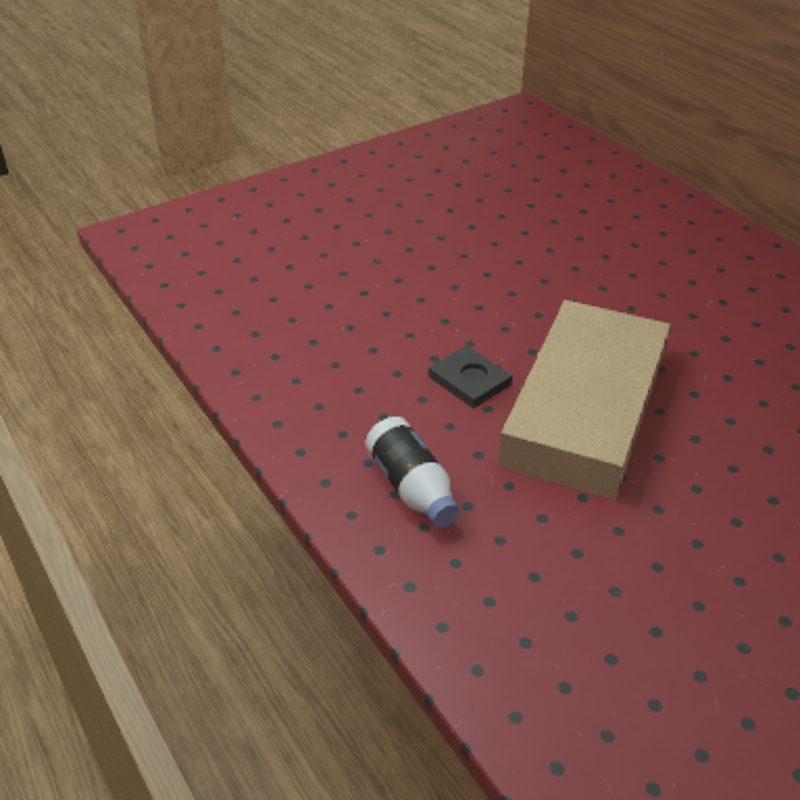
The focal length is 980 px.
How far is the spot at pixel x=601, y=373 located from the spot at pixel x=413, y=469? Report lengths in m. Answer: 0.257
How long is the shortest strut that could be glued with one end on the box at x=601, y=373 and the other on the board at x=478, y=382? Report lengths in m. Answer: 0.026
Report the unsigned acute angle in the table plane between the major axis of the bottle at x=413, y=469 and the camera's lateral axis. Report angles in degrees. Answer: 62
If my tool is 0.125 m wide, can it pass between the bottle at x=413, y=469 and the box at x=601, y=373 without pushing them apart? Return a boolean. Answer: false
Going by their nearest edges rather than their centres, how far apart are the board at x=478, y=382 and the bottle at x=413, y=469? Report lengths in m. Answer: 0.097
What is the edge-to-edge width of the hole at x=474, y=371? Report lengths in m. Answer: 0.032
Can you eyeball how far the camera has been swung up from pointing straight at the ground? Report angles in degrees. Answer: 48
